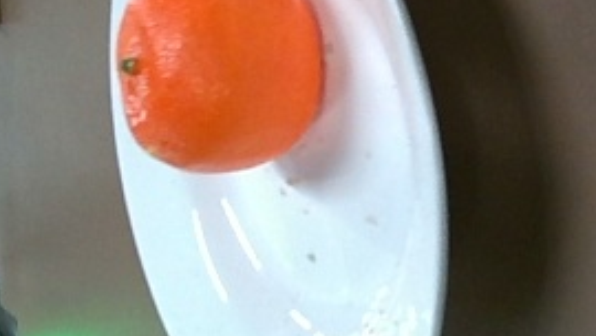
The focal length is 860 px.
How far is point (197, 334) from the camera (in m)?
0.352
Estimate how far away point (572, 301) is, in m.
0.225
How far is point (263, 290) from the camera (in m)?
0.340
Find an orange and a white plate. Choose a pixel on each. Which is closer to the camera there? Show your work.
Orange: pixel (217, 63), depth ≈ 26.0 cm
White plate: pixel (296, 268), depth ≈ 32.6 cm
Depths: 26.0 < 32.6
Answer: orange
